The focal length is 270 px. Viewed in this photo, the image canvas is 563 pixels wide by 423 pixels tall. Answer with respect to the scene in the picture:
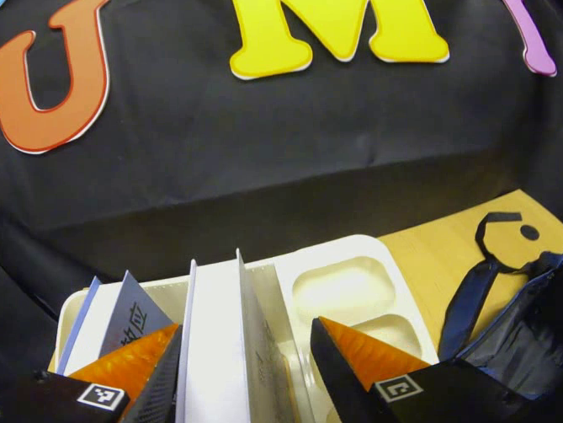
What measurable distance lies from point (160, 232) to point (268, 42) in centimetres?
37.6

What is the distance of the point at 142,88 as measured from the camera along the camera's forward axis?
299 mm

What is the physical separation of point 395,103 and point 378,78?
0.161 feet

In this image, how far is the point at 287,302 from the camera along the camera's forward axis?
0.212m

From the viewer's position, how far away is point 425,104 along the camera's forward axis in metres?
0.349

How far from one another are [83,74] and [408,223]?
64.1 centimetres

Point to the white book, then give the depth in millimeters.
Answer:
[216,374], 99 millimeters

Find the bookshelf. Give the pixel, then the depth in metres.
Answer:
(373, 264), 0.230 metres

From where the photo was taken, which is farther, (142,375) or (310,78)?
(310,78)

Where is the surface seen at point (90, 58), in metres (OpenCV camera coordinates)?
(-0.270, -0.260, 0.253)

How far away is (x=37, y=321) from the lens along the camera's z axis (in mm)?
438

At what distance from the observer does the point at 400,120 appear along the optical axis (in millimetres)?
362

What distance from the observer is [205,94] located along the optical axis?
32.1cm

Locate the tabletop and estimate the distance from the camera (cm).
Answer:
(448, 256), 41.2 cm

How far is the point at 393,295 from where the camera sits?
205 mm

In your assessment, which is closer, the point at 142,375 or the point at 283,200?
the point at 142,375

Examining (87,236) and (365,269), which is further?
(87,236)

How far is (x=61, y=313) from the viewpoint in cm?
19.2

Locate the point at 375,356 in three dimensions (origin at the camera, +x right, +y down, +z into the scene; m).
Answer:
(0.045, 0.073, 0.099)

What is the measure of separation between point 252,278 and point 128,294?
0.120 m
